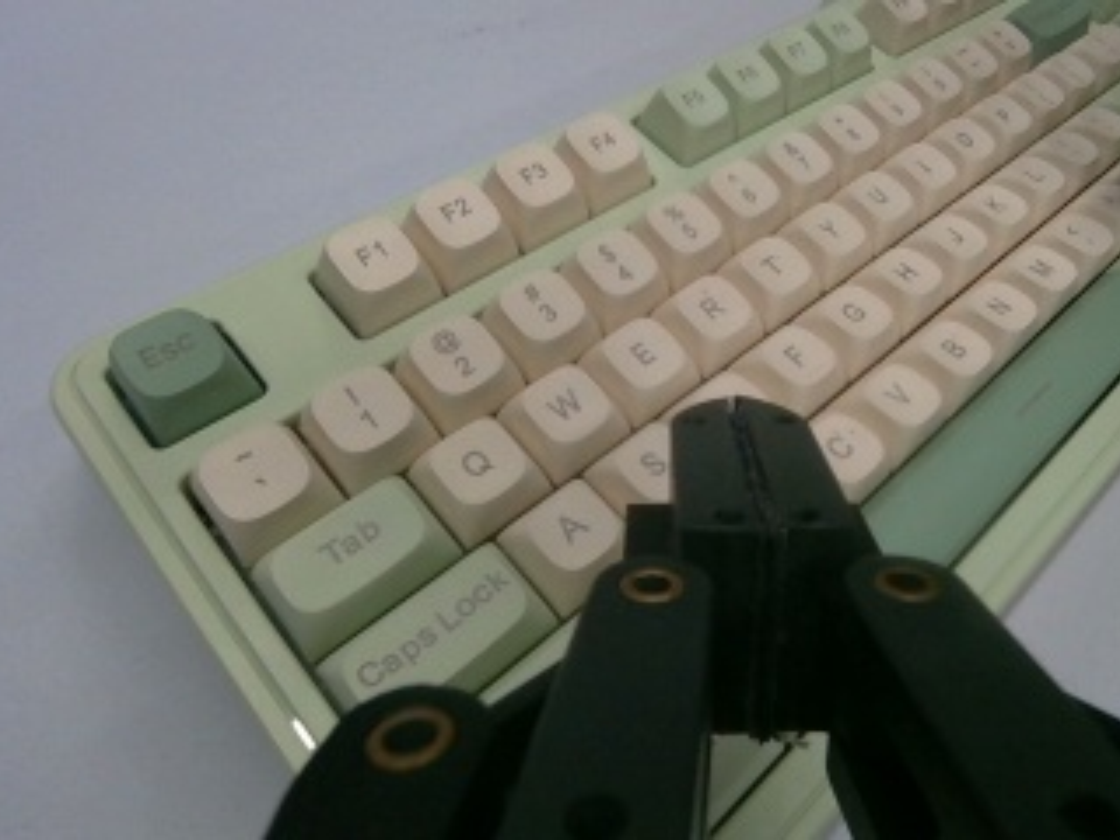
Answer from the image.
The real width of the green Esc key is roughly 2.0 centimetres.
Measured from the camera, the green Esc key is 12.4 centimetres away.
